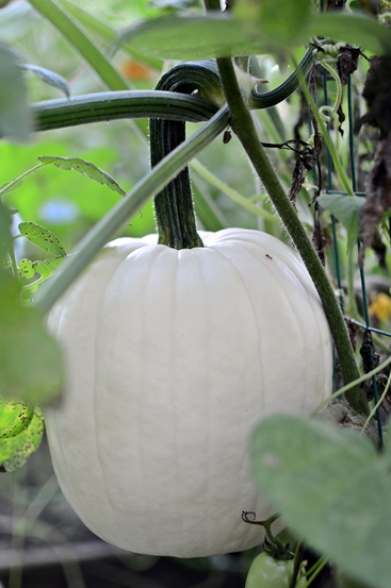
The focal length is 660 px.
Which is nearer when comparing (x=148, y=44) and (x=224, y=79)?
(x=148, y=44)

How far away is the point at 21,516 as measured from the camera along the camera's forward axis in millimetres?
1422

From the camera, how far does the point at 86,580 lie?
1.23 metres

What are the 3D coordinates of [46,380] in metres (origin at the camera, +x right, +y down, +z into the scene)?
(-0.05, 0.03, 0.23)

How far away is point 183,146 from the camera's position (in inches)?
15.7

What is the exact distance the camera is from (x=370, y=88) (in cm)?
37

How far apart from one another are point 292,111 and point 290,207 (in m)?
0.49

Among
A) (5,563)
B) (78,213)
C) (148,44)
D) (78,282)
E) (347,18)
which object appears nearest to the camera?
(347,18)

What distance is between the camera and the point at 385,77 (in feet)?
1.18

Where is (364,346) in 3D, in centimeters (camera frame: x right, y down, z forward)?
(14, 4, 57)

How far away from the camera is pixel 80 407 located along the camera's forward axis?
1.64 feet

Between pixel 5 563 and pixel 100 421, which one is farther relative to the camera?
pixel 5 563

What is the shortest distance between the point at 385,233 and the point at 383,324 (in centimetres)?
53

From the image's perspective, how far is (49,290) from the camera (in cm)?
30

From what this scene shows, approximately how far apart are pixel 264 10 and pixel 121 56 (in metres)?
1.39

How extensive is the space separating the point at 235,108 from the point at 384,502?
28 cm

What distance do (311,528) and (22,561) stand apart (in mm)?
1100

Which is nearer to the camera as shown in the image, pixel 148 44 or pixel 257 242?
pixel 148 44

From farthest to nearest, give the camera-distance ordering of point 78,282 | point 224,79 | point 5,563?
point 5,563 → point 78,282 → point 224,79

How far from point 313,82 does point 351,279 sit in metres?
0.20

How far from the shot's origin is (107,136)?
210 centimetres

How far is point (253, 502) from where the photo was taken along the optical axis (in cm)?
51

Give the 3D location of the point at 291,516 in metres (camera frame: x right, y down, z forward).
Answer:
(0.04, 0.09, 0.26)
